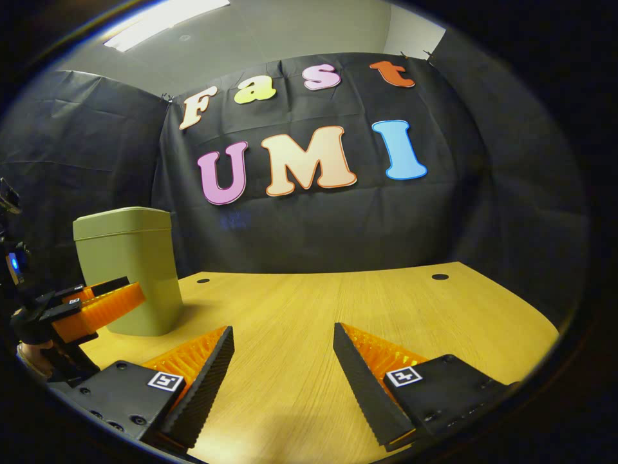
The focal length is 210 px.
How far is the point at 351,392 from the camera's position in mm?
170

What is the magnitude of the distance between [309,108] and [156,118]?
967 mm

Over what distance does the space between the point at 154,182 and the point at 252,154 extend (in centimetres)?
66.4

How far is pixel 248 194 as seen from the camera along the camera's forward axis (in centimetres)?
81.1

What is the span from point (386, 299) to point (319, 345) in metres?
0.222

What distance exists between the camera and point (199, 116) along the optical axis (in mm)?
876

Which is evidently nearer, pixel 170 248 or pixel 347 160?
pixel 170 248

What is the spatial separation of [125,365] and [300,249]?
2.374 feet

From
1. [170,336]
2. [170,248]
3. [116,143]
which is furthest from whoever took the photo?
[116,143]

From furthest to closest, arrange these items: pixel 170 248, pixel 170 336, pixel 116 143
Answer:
pixel 116 143 → pixel 170 248 → pixel 170 336

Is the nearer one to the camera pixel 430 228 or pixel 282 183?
pixel 430 228

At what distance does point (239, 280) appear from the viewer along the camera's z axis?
714 millimetres

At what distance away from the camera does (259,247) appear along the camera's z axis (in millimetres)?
812

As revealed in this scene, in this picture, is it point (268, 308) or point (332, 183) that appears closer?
point (268, 308)

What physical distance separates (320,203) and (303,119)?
40.5 centimetres

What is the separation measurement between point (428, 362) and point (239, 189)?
2.843 ft

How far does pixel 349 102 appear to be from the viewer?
70.0 cm

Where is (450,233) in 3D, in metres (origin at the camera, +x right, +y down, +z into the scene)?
(0.513, -0.010, 0.638)

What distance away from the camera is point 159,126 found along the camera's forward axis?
915 millimetres

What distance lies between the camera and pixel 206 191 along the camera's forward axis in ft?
2.833

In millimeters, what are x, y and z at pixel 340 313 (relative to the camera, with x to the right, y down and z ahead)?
(70, 185, 399)

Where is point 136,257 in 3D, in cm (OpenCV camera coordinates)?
(-30.7, 4.4, 28.2)

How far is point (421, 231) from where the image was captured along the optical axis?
0.659 m
